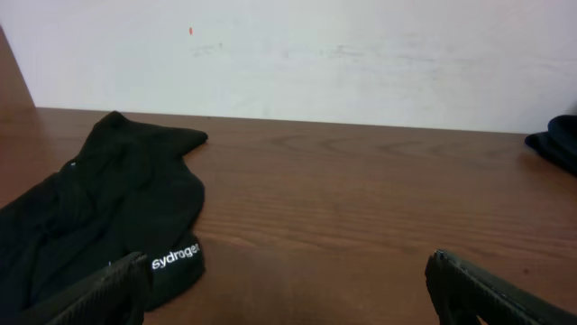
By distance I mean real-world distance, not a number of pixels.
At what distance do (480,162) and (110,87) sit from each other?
2.378 feet

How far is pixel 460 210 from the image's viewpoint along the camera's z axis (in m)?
0.390

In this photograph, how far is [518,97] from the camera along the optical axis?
58.7 cm

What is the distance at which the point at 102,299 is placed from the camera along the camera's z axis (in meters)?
0.071

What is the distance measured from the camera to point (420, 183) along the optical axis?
44.3 centimetres

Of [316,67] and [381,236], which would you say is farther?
[316,67]

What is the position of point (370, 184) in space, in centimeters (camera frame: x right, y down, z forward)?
(11.8, 3.2, 43.4)

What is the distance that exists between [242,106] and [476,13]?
46.5 centimetres

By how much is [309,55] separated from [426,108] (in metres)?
0.267

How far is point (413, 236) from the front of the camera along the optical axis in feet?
1.133

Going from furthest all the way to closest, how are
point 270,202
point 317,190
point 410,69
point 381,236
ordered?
point 410,69 → point 317,190 → point 270,202 → point 381,236

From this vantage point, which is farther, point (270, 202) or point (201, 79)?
point (201, 79)

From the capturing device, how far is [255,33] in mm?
537

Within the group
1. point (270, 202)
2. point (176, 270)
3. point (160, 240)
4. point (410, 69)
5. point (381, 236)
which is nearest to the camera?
point (176, 270)

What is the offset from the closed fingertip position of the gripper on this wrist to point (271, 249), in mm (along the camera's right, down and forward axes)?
(-20, 60, 223)

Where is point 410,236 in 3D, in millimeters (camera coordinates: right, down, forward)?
(141, 86, 345)

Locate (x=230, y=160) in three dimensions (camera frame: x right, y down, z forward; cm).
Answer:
(-9.8, -0.4, 47.2)

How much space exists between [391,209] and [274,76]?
342mm

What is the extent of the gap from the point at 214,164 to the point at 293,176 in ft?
0.414

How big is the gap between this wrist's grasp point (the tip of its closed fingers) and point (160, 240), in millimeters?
228

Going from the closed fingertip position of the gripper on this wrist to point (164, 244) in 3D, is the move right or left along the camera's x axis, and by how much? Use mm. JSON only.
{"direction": "left", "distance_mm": 118}

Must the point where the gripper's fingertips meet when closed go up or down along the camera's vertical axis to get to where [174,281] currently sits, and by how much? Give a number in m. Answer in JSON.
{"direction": "down", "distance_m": 0.069}

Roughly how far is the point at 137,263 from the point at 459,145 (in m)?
0.605

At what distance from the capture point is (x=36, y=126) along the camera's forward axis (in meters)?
0.541

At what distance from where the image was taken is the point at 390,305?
0.877ft

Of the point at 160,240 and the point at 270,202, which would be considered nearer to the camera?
the point at 160,240

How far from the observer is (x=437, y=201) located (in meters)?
0.405
